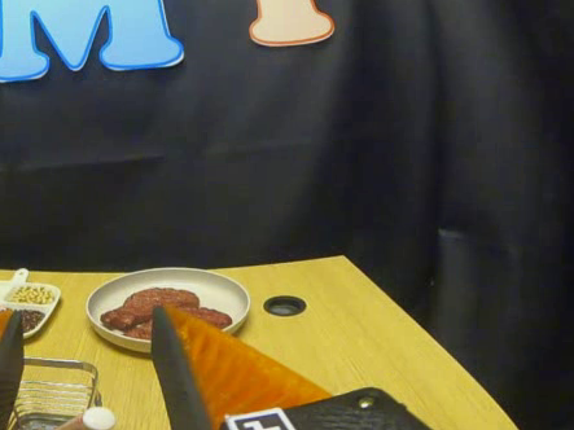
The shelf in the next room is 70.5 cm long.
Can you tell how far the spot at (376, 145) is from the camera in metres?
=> It's 0.813 m away.
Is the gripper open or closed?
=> It's open.
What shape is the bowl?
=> The bowl is round.
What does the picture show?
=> A gripper reaches over a light wooden table holding a bowl of reddish-brown meat-like pieces, a wire basket and a small divided dish, with a black curtain behind.
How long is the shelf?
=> The shelf is 70.5 cm long.
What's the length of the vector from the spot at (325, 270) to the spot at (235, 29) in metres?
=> ~0.486 m
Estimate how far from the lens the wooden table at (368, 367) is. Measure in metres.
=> Estimated at 0.428 m.
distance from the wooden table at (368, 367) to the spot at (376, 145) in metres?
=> Just about 0.508 m.
